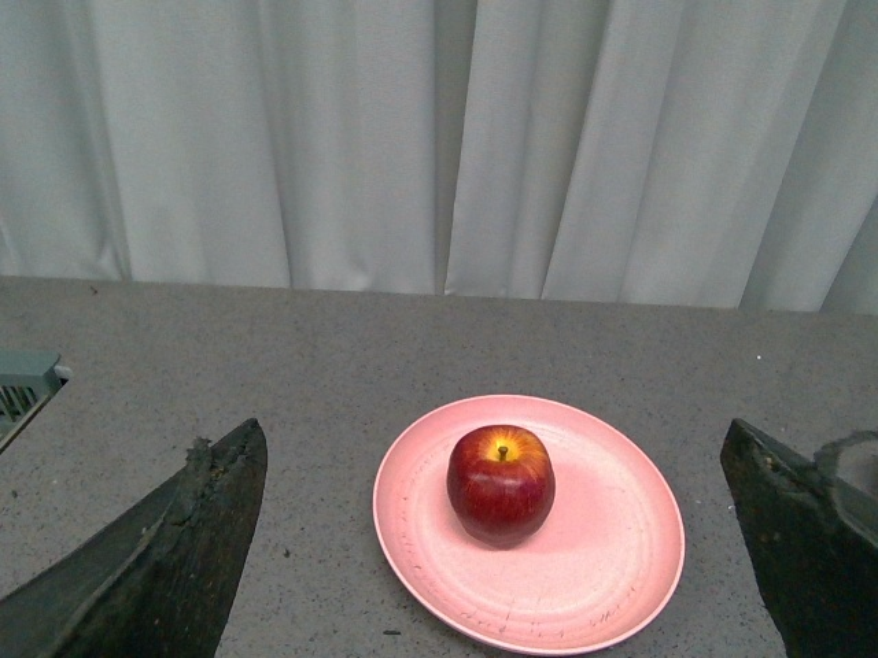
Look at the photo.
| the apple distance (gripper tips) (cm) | 27.6 |
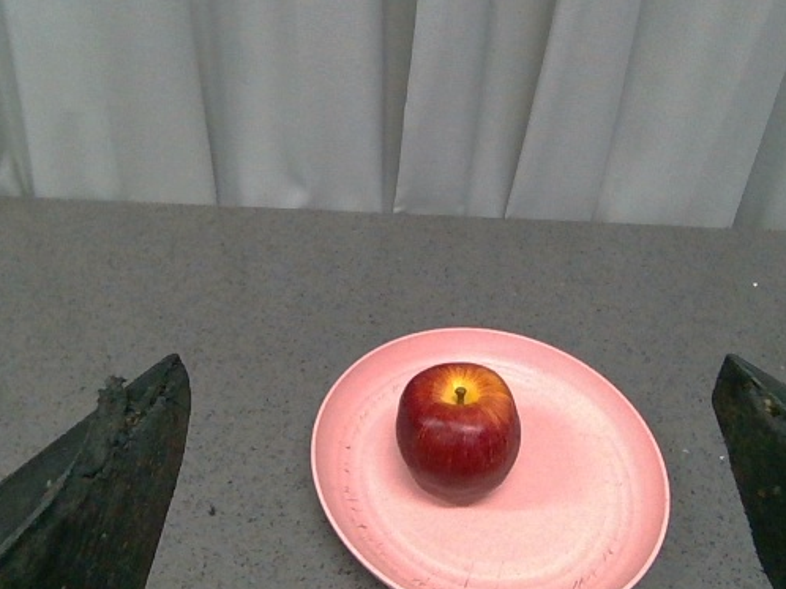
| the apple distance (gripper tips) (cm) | 27.6 |
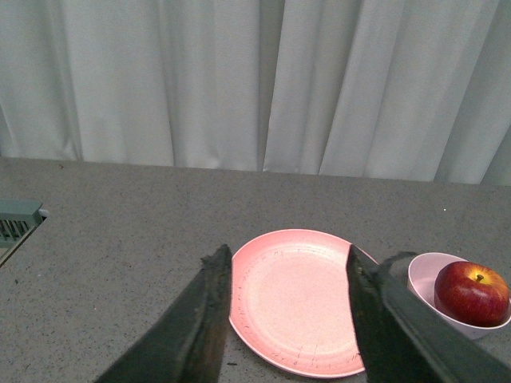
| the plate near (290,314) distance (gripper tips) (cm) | 33.1 |
